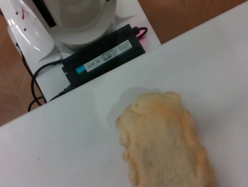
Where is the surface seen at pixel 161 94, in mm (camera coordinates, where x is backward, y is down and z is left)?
(-194, 0, -29)

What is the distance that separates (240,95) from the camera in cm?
21.8

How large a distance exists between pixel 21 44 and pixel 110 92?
25.18 inches

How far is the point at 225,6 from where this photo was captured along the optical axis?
3.504ft

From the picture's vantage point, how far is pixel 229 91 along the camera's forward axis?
219mm

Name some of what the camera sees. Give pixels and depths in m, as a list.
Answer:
- bread (166, 144): 0.172 m

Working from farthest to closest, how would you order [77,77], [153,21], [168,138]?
[153,21], [77,77], [168,138]

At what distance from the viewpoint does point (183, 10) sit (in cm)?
104.4

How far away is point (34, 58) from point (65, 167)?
0.605 meters

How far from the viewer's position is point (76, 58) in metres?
0.655

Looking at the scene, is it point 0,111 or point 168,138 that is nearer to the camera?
point 168,138

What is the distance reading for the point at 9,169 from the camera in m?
0.203

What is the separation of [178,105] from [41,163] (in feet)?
0.413

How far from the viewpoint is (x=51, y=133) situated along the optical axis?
0.208 metres

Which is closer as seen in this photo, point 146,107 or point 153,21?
point 146,107

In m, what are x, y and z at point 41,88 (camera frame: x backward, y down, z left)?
(-0.719, -0.016, 0.258)

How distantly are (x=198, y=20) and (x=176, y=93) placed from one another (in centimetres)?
95.0

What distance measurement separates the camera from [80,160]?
205 mm
